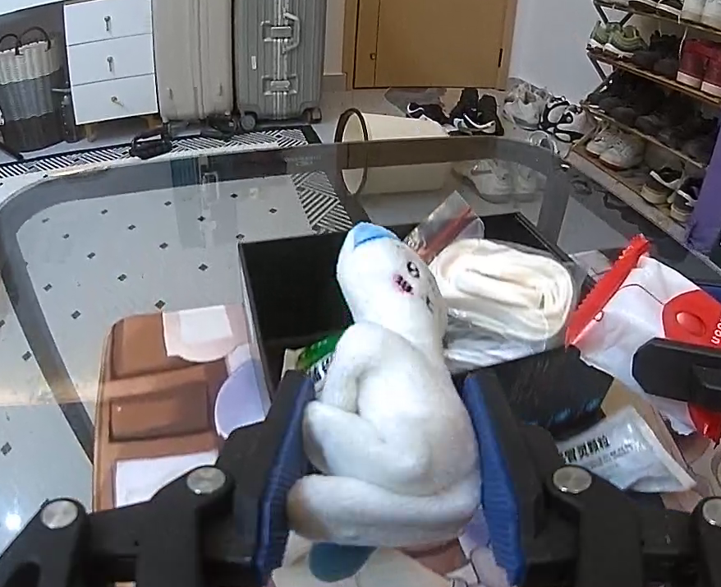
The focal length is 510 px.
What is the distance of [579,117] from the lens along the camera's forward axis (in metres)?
1.853

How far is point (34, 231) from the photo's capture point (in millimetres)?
420

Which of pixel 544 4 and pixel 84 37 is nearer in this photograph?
pixel 84 37

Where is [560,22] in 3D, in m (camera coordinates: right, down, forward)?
(0.954, -1.293, 2.037)

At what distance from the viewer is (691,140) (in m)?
1.323

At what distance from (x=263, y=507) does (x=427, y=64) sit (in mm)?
2649

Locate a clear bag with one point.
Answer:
(510, 291)

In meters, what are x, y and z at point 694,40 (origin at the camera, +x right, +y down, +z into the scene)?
(1.047, -0.779, 1.183)

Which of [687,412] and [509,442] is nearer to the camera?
[509,442]

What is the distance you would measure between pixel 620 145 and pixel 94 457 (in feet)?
6.477

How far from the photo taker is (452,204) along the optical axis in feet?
0.963

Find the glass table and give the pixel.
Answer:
[9, 316]

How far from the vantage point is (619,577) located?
5.6 cm

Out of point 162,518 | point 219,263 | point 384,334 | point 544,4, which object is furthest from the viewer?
point 544,4

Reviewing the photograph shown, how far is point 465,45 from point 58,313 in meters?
2.561

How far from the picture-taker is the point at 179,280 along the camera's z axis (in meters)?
0.366

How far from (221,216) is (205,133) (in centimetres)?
152.3

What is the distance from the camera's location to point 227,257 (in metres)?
0.394

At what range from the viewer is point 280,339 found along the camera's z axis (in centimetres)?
29.7
